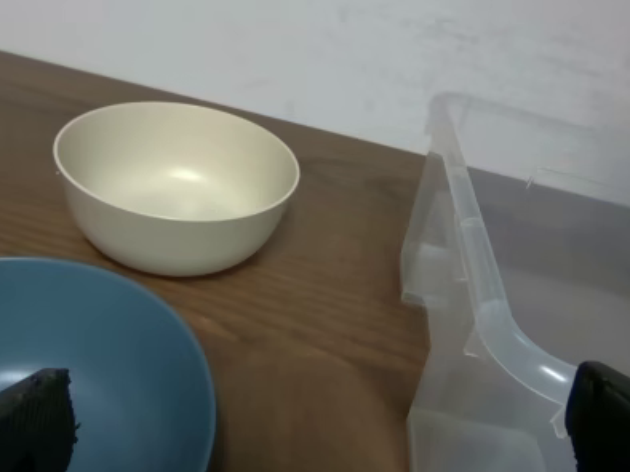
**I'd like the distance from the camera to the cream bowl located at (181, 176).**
447 mm

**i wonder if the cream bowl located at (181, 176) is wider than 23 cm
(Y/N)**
N

